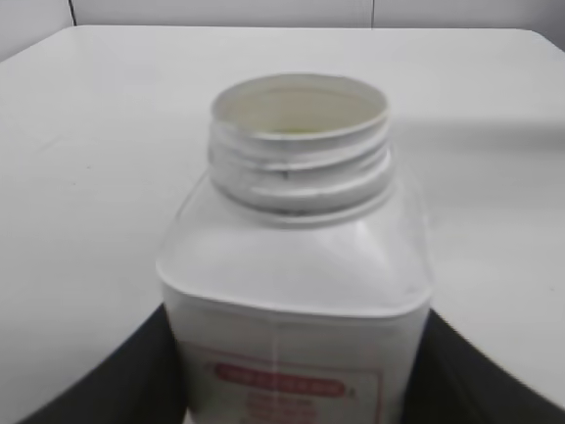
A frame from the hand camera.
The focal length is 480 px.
- How far back from the lens is the surface at x=475, y=399, in meters?
- 0.076 metres
- Report the depth value at the surface at x=529, y=414. (Unit: meters)
- 0.071 metres
- What's the distance to the surface at x=125, y=380 from the camera position, in meters?
- 0.082 metres
- What depth would a depth sensor at the camera report for the surface at x=146, y=391, in meters?
- 0.081 metres
- Estimate the real-world distance between the surface at x=529, y=414 and the surface at x=125, y=380. (Unit: meters)
- 0.062 metres
- How far back from the lens is the surface at x=459, y=376, in meters?
- 0.082 metres
